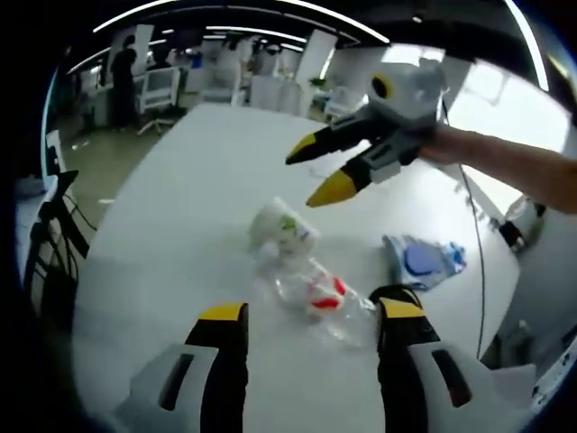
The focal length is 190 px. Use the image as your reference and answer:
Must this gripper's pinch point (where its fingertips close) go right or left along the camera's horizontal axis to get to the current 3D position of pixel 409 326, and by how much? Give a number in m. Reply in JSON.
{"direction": "right", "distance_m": 0.053}

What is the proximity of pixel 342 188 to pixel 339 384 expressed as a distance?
0.740 feet

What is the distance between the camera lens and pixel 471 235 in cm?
63.9

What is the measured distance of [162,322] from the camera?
151mm

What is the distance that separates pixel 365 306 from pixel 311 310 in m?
0.065

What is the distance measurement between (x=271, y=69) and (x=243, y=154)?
2252 millimetres

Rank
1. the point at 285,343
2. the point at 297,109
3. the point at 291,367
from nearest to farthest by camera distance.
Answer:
the point at 291,367 < the point at 285,343 < the point at 297,109

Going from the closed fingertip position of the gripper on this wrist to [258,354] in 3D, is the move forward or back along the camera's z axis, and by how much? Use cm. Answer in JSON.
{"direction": "forward", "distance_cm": 4.7}

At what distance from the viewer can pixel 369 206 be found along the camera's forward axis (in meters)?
0.463

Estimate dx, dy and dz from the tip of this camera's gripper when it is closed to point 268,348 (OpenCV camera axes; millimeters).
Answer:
(-42, 92, 56)

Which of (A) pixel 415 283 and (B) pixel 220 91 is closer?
(A) pixel 415 283

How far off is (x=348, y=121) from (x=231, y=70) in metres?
2.347

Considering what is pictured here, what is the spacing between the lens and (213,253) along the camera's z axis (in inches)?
9.50

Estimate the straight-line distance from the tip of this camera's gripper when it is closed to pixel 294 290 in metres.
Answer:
0.089

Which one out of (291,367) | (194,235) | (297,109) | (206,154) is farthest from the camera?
(297,109)

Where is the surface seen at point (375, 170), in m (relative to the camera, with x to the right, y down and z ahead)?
(0.062, -0.048, 0.163)

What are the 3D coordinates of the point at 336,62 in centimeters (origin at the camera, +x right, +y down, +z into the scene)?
(86.6, -468.5, 412.4)

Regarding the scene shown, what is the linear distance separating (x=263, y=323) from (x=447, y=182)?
1.576 meters

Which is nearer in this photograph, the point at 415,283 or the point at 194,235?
the point at 194,235

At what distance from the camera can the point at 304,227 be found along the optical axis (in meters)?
0.253

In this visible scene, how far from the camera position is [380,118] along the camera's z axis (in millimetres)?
188

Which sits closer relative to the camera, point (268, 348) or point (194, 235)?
point (268, 348)

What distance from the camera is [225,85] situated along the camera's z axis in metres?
1.690

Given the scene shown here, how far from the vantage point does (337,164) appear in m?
0.579

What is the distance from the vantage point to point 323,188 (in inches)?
7.04

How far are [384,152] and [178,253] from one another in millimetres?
281

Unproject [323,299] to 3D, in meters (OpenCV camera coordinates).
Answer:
(0.017, 0.081, 0.192)
